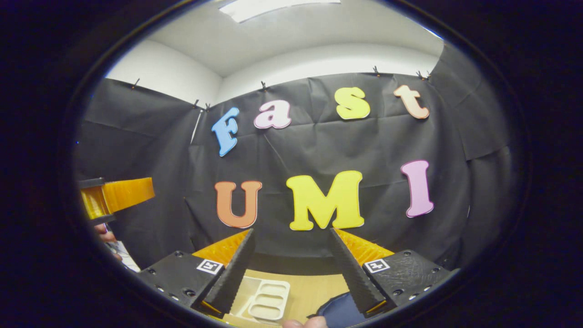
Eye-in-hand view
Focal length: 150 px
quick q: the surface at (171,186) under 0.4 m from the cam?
nope
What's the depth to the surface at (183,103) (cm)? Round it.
Its depth is about 95 cm.
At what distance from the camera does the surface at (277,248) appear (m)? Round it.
0.71 m, roughly.
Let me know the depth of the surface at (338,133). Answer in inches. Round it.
Around 27 in.
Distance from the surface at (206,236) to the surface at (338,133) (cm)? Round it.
Looks like 107 cm.
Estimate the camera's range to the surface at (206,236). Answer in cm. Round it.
The camera is 82 cm from the surface at (206,236).
